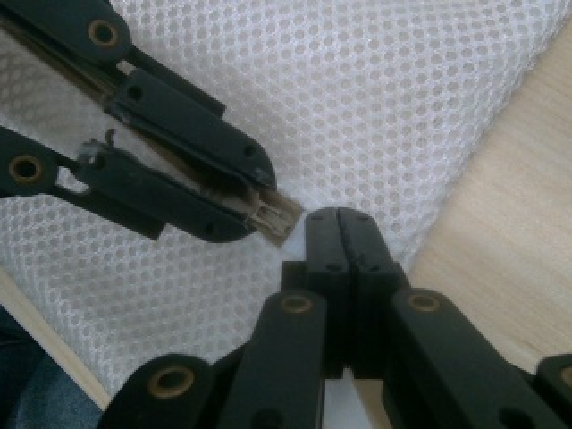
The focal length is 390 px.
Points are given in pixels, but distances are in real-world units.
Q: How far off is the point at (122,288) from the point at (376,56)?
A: Approx. 10.2 cm.
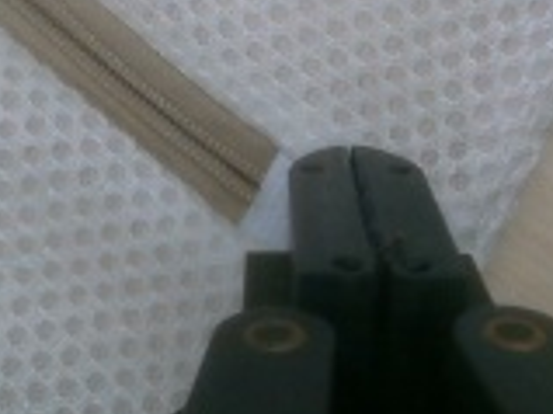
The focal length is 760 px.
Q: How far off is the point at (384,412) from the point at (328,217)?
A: Approx. 2.0 cm.
